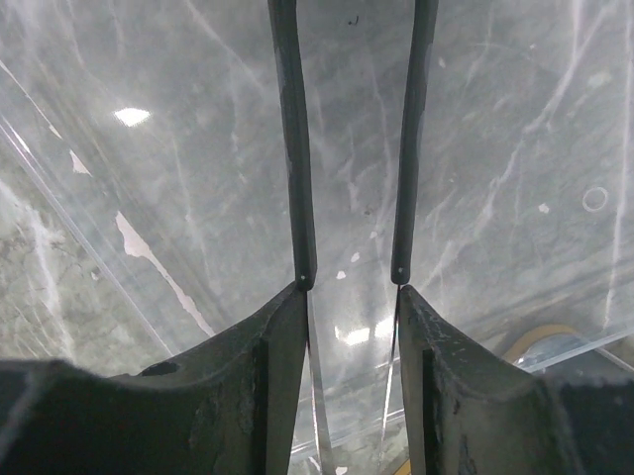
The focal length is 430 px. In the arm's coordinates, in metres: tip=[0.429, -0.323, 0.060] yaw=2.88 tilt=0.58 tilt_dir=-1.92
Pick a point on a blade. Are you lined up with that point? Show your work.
Blade: at (320, 420)
Where the gripper would land: (351, 250)
Offset right in the picture ≈ -0.018 m
Offset up in the picture ≈ -0.096 m
Picture right, in the arm's axes = (cos(yaw), sin(yaw)) = (cos(2.88), sin(2.88)) = (-0.966, 0.259)
Picture up, in the arm's axes = (-sin(yaw), cos(yaw)) = (-0.259, -0.966)
Move = offset right × picture right + offset up × picture up = -0.018 × (-0.966, 0.259) + (-0.096) × (-0.259, -0.966) = (0.042, 0.088) m
Goal = tip + move = (0.429, -0.323) + (0.042, 0.088) = (0.471, -0.235) m
Length of the move = √(0.042² + 0.088²) = 0.098 m
Lined up (within 0.02 m)? 0.098 ≥ 0.02, so no
